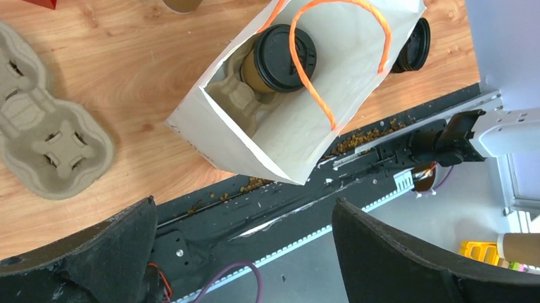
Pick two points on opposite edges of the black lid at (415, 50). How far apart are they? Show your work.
Real span ≈ 9.8 cm
Edges: (405, 70), (429, 24)
Span in pixels = sqrt((429 - 405)^2 + (70 - 24)^2) = 52 px
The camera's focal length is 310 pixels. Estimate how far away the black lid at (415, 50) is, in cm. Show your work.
Depth = focal length * real span / span in pixels = 310 * 9.8 / 52 = 58.4 cm
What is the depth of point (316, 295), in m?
0.57
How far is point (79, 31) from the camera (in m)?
0.42
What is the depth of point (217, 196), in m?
0.51
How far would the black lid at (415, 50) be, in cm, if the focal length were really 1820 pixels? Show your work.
Depth = focal length * real span / span in pixels = 1820 * 9.8 / 52 = 343.0 cm
